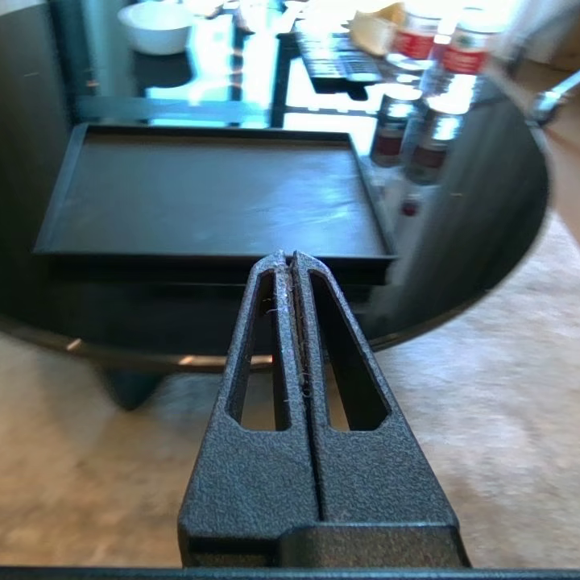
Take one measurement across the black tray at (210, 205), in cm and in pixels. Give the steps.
Real size ≈ 37.0 cm
Edges: (50, 201), (381, 210)
Apparent size = √((381 - 50)² + (210 - 201)²) = 331 px
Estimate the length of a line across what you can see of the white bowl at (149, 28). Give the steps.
Real size ≈ 11.0 cm
Edges: (125, 28), (190, 28)
Apparent size = 190 - 125 = 65 px
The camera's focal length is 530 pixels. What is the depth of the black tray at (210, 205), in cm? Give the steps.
Distance = focal length × real size / apparent size = 530 × 37.0 / 331 = 59.2 cm
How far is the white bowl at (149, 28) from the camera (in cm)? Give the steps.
Distance = focal length × real size / apparent size = 530 × 11.0 / 65 = 89.7 cm
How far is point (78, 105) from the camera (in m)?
0.733
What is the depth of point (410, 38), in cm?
75.1
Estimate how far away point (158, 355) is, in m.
0.443
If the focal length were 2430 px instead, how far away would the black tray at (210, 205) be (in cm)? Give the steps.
Distance = focal length × real size / apparent size = 2430 × 37.0 / 331 = 271.6 cm
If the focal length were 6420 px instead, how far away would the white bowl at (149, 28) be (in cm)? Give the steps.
Distance = focal length × real size / apparent size = 6420 × 11.0 / 65 = 1086.5 cm
